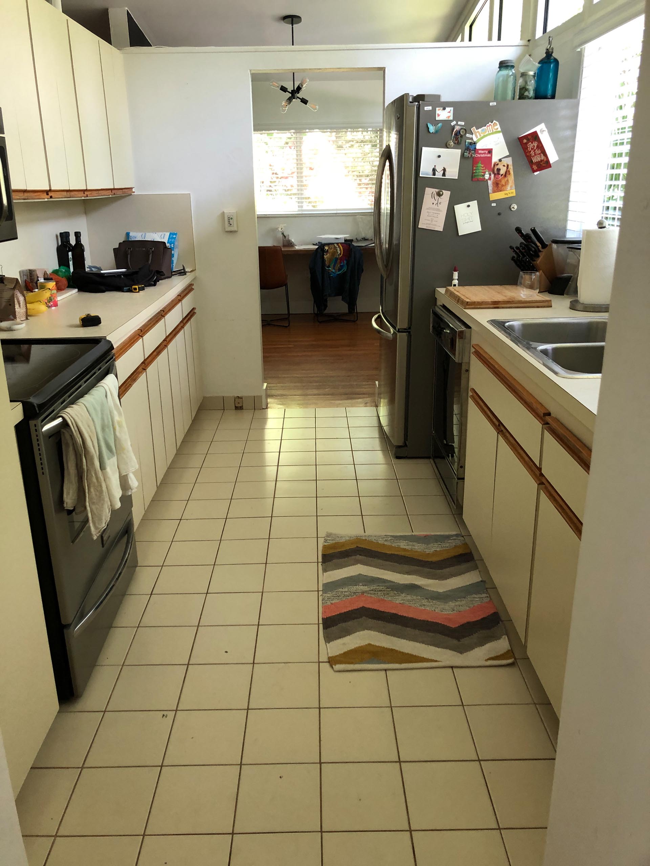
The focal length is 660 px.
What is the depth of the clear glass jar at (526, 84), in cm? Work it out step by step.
Edge pixels: (527, 72), (526, 99)
Real size ~ 12.5 cm
Size in pixels = sqrt((527 - 526)**2 + (99 - 72)**2) = 27 px
Distance from the camera = focal length * real size / size in pixels = 660 * 12.5 / 27 = 305.6 cm
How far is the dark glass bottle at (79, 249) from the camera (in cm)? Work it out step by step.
Edge pixels: (76, 231), (79, 270)
Real size ~ 21.1 cm
Size in pixels = sqrt((79 - 76)**2 + (270 - 231)**2) = 39 px
Distance from the camera = focal length * real size / size in pixels = 660 * 21.1 / 39 = 357.1 cm
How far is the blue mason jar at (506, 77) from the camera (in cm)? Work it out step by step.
Edge pixels: (506, 59), (504, 100)
Real size ~ 19.5 cm
Size in pixels = sqrt((506 - 504)**2 + (100 - 59)**2) = 41 px
Distance from the camera = focal length * real size / size in pixels = 660 * 19.5 / 41 = 313.9 cm
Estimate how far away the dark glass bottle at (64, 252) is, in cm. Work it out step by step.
Edge pixels: (65, 231), (62, 267)
Real size ~ 19.0 cm
Size in pixels = sqrt((65 - 62)**2 + (267 - 231)**2) = 36 px
Distance from the camera = focal length * real size / size in pixels = 660 * 19.0 / 36 = 348.3 cm
